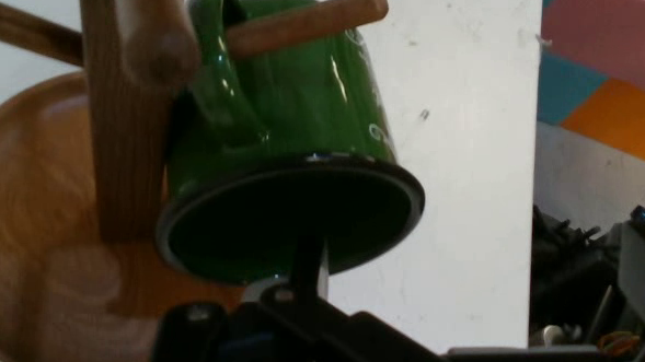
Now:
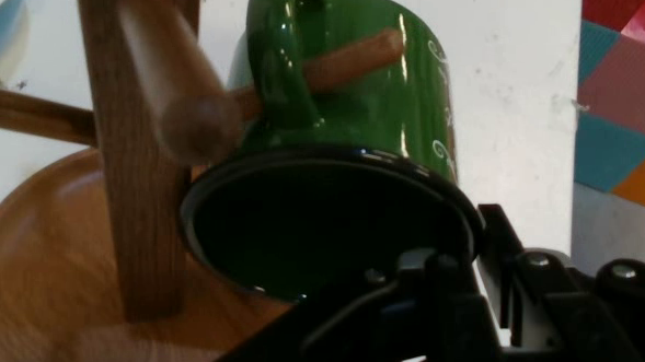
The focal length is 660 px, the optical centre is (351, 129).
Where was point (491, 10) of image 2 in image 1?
out of view
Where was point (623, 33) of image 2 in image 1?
out of view
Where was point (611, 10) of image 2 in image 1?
out of view
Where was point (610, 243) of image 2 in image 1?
[556, 173]
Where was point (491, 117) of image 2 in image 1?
[461, 51]
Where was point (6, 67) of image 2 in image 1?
out of view
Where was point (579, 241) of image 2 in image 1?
hidden
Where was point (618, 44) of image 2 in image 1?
out of view
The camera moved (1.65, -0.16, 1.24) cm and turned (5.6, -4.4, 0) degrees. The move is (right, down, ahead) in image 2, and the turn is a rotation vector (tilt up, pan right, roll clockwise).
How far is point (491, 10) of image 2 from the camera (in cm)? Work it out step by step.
Match in image 1: out of view, so can't triangulate
Depth by eye ≈ 45.9 cm
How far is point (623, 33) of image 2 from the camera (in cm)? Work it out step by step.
Match in image 1: out of view, so can't triangulate
Depth by eye ≈ 88.2 cm
